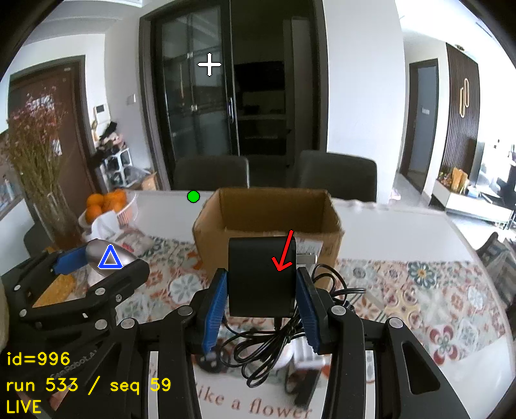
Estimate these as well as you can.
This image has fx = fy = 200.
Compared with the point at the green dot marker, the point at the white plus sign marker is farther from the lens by 454 mm.
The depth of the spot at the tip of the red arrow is 118 mm.
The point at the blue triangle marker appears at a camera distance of 110 mm.
